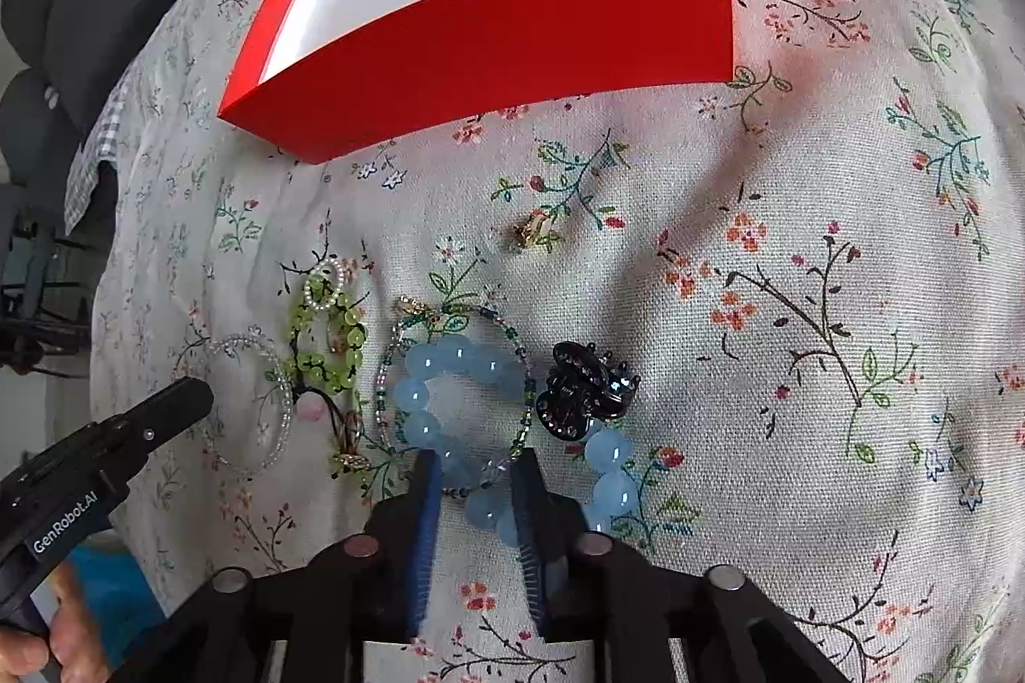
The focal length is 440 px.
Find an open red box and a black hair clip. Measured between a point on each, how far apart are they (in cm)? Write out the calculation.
Open red box: at (491, 28), depth ~ 9.6 cm
Black hair clip: at (583, 394), depth ~ 10.6 cm
Gap across the image ~ 10.1 cm
Depth gap = 10.6 - 9.6 = 1.0 cm
Total distance = sqrt(gap across the image**2 + depth gap**2) = sqrt(10.1**2 + 1.0**2) = 10.1 cm
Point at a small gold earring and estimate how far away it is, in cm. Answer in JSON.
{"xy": [537, 227], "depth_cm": 12.0}
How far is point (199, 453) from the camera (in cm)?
19.9
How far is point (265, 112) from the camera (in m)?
0.134
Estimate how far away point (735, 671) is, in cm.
4.4
